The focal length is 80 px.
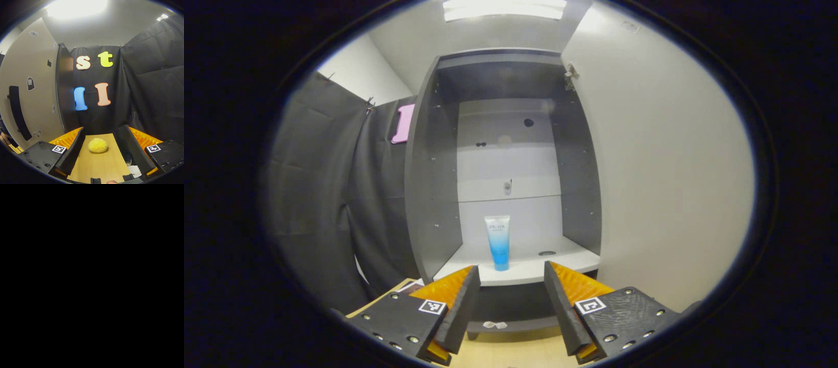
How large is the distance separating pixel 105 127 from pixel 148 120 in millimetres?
523

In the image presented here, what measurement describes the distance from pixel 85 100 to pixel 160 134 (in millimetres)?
846

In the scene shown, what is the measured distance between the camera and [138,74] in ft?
2.153

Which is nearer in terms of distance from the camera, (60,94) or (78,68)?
(60,94)

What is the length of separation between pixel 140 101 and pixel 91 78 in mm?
610

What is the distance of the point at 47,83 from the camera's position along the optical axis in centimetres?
35.0

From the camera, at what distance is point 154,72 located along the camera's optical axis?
0.465 m

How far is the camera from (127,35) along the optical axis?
3.000ft

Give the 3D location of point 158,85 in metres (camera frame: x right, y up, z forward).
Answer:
(0.478, 0.058, 0.441)

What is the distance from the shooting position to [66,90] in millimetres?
534

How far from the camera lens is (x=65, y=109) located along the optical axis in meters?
0.459

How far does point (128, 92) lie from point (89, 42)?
39.47 inches

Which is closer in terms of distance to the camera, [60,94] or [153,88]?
[60,94]

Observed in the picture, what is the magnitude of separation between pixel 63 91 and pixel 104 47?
91.9 cm

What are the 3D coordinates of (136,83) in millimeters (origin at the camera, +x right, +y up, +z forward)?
(428, 95, 703)

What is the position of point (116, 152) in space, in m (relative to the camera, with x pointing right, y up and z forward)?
(0.160, -0.519, 0.430)

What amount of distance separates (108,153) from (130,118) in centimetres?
52.2

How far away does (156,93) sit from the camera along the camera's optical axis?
0.461 meters

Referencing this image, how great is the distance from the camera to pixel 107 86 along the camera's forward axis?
0.926 meters

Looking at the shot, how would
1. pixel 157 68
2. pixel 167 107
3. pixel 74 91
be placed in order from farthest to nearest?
1. pixel 74 91
2. pixel 157 68
3. pixel 167 107

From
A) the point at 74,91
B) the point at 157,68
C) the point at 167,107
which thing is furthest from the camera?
the point at 74,91

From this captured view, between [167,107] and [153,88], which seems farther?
[153,88]

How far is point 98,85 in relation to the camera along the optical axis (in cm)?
93.2
